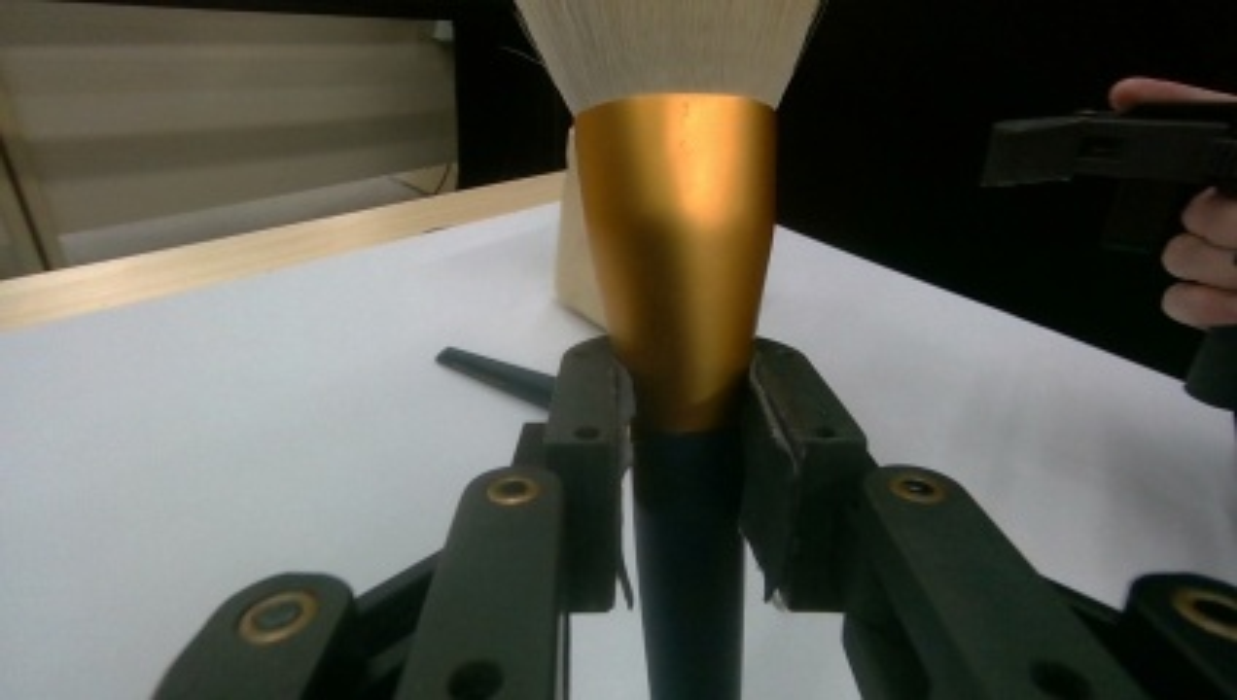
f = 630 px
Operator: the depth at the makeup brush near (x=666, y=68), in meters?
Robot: About 0.071 meters.
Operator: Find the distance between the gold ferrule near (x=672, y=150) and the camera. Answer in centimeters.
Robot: That's 7.3 centimeters.
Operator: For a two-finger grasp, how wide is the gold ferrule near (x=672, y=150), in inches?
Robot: Around 0.8 inches, I'd say.
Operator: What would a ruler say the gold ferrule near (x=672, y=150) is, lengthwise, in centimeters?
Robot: around 4.0 centimeters
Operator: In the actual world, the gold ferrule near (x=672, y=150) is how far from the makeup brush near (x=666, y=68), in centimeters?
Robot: That's roughly 0.9 centimeters.
